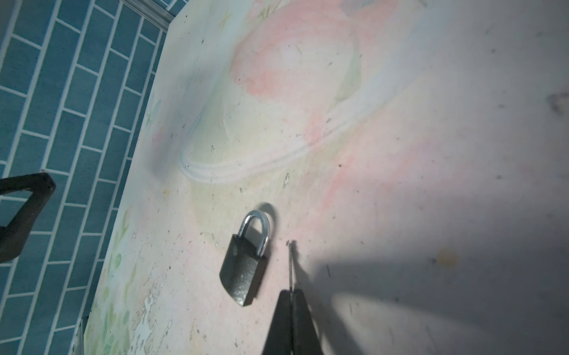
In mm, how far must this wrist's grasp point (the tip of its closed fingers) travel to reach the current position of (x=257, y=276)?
30

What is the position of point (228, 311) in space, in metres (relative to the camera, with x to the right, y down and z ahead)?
(-0.043, 0.082, 0.140)

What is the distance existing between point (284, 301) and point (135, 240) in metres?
0.350

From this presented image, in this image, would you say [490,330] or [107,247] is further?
[107,247]

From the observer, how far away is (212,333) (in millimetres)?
148

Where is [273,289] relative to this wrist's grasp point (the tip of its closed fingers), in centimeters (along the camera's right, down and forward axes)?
(-0.8, 0.6, 2.3)

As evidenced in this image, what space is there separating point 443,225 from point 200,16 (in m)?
0.421

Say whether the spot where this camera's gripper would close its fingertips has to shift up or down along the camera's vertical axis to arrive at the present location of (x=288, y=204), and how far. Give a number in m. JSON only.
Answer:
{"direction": "up", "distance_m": 0.040}

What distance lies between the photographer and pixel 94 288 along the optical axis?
50.5 cm

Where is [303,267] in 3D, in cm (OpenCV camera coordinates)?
(0.7, 4.1, 10.7)

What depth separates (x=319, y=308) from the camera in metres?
0.097

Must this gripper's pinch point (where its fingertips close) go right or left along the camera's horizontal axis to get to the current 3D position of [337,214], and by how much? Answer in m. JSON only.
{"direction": "right", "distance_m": 0.025}

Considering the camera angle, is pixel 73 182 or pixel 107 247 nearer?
pixel 73 182

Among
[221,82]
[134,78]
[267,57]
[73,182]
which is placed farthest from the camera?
[134,78]

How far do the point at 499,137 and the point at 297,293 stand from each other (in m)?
0.094

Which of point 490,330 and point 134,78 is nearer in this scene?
point 490,330

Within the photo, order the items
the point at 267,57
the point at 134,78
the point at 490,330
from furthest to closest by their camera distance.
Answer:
the point at 134,78 > the point at 267,57 > the point at 490,330

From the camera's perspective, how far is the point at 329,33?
12.8cm

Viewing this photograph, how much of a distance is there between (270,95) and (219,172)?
0.264 feet

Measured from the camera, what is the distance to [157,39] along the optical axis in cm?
52.0

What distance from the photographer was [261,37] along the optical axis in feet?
0.600

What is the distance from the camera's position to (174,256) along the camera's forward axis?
21.6cm

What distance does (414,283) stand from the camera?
7.5 cm

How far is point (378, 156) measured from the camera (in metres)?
0.092

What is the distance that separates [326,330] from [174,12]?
684mm

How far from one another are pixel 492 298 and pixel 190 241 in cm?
21.1

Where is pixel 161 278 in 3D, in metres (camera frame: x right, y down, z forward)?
(-0.146, 0.099, 0.228)
